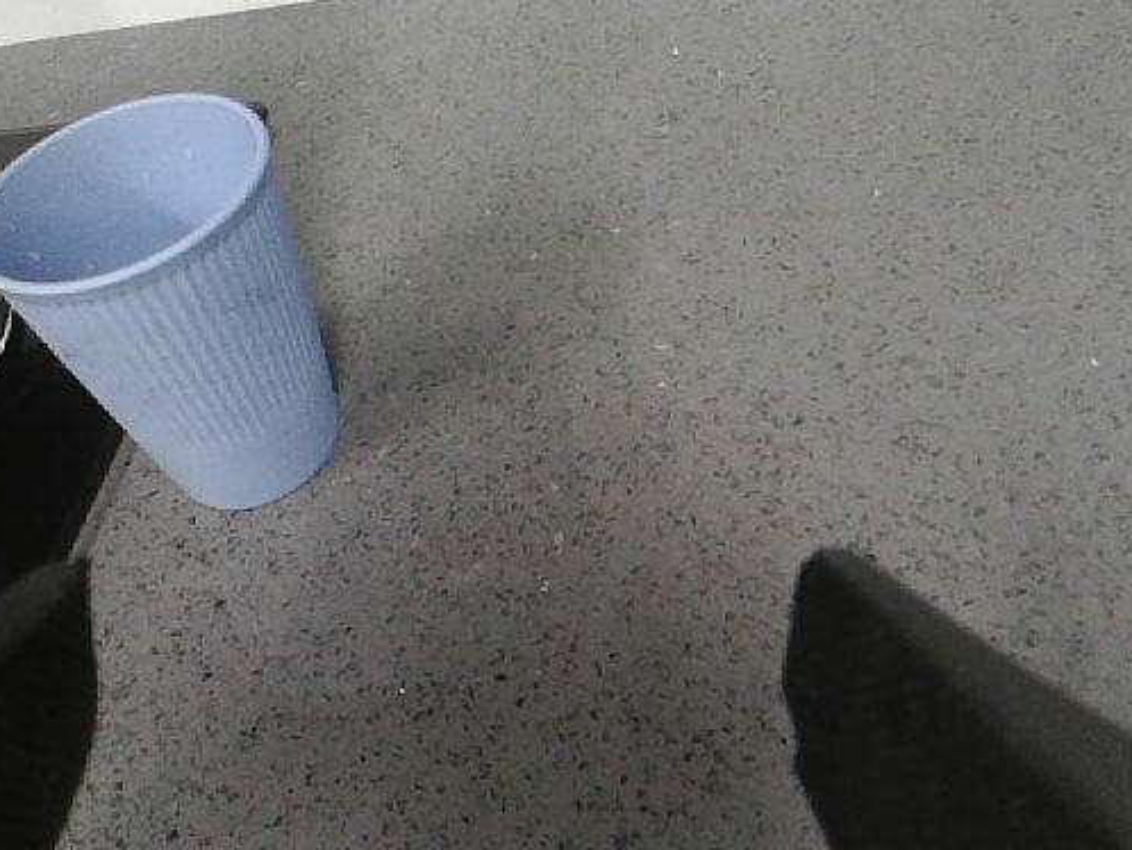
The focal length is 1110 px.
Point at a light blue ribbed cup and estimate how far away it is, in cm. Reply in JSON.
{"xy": [132, 235], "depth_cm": 33.7}
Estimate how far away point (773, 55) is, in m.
0.449
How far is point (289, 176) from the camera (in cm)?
47.2
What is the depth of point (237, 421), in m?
0.310
